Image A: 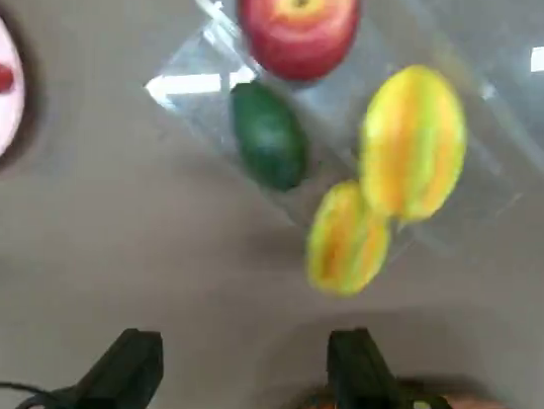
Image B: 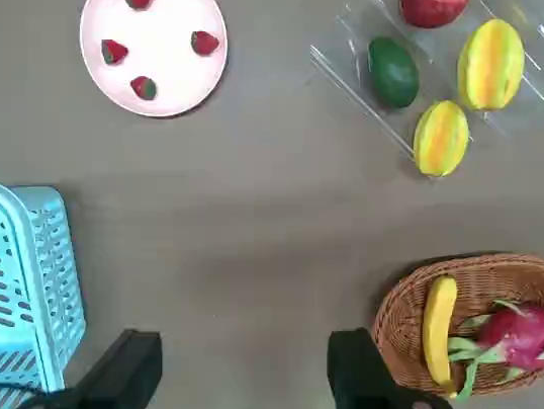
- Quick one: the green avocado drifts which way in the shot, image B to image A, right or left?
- left
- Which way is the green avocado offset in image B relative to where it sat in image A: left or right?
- right
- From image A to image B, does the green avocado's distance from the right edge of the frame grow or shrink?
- shrink
